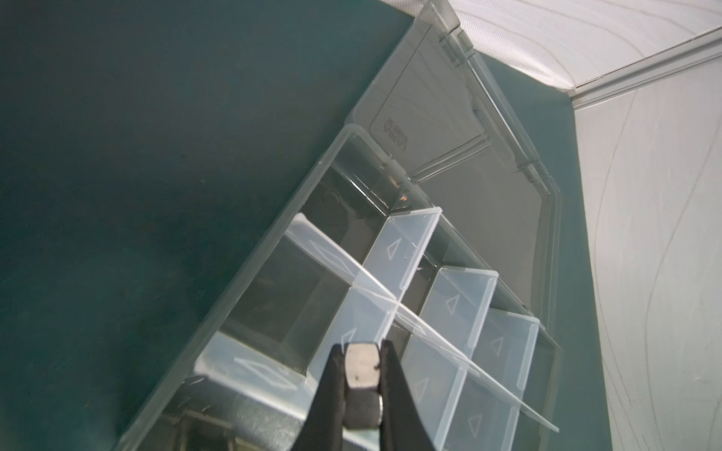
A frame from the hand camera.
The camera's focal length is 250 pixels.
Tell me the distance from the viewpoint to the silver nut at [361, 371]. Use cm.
7.9 centimeters
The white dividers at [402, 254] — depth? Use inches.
6.4 inches
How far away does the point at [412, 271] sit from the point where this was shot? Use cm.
14.8 centimeters
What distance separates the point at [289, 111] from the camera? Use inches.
6.9 inches
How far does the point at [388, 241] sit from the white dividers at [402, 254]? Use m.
0.021 meters
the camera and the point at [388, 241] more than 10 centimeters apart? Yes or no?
yes
